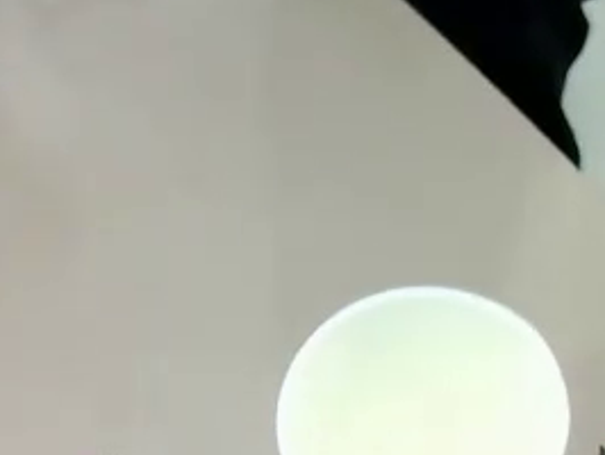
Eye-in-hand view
Input: Find the depth of the cup @ [421, 440]. Answer in inches.
Output: about 14 in
Input: i need the depth for point [353, 187]
Answer in inches.
Output: about 19 in
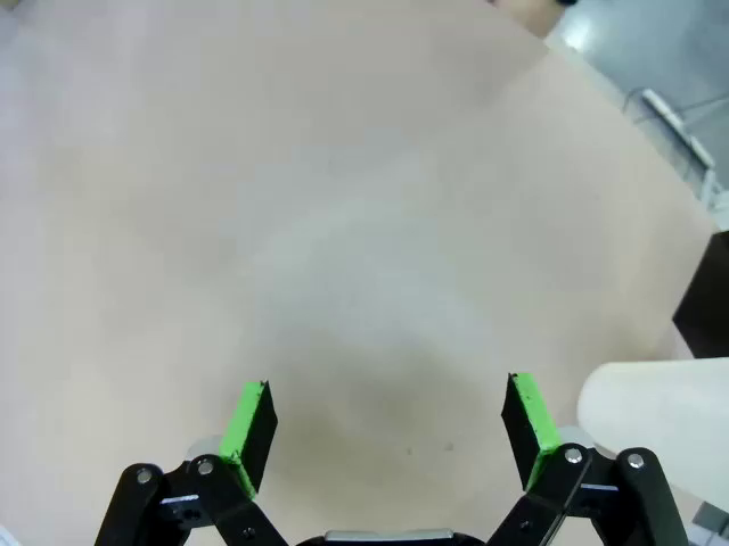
Input: Find the depth of point [180, 17]. Answer in inches.
Output: about 10 in
Input: i need the depth for the cup @ [655, 415]
Answer in inches.
Output: about 7 in
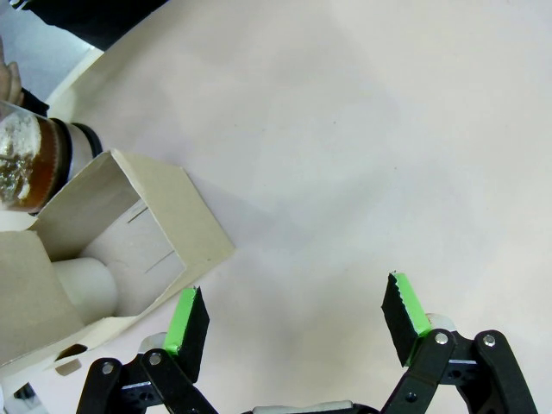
Input: Find the depth of the dark drink @ [19, 177]. Answer in inches.
Output: about 7 in
Input: i need the depth for the carrier @ [130, 250]
Answer in inches.
Output: about 10 in
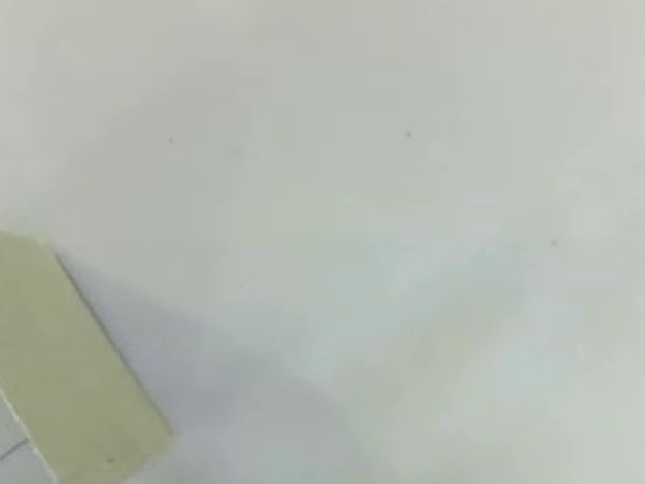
Input: Find the depth of the carrier @ [95, 384]. Answer in inches.
Output: about 8 in
Input: i need the depth for point [353, 406]
Answer in inches.
Output: about 9 in
